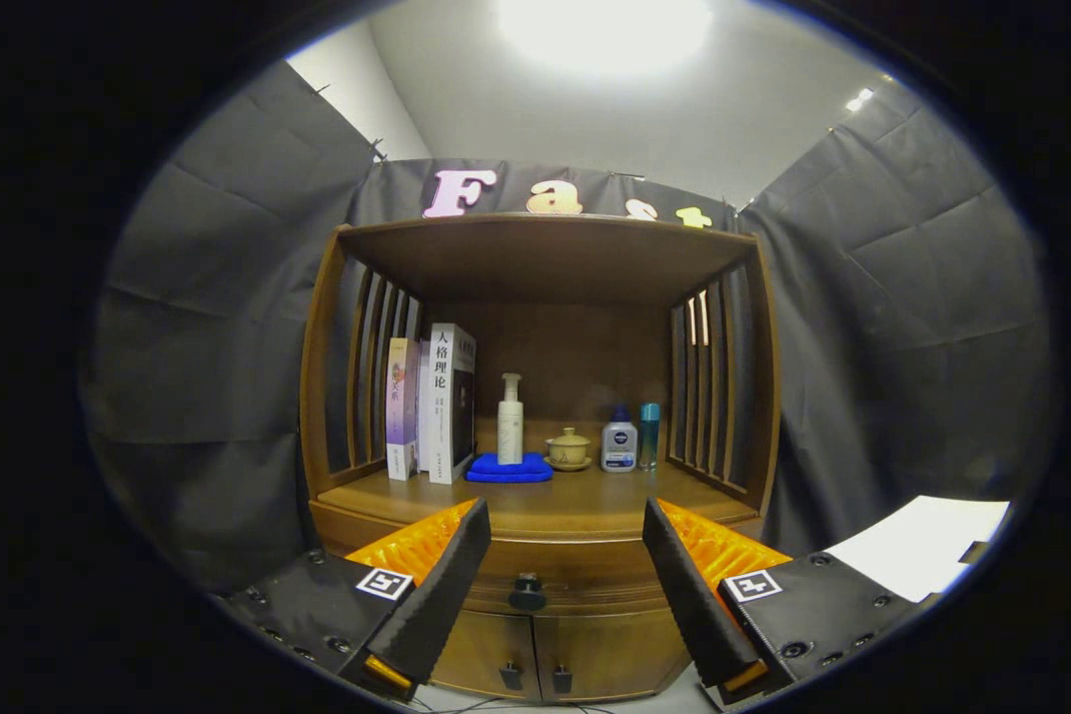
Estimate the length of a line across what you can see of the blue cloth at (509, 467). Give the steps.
Physical size: about 12.3 cm
Edges: (470, 467), (550, 467)
Size in the image = 550 - 470 = 80 px
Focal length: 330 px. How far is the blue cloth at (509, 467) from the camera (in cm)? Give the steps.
Depth = focal length * physical size / size in the image = 330 * 12.3 / 80 = 50.7 cm
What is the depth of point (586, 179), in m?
1.39
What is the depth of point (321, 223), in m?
0.79
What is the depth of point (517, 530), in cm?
30.4
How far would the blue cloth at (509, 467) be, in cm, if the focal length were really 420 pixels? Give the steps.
Depth = focal length * physical size / size in the image = 420 * 12.3 / 80 = 64.6 cm
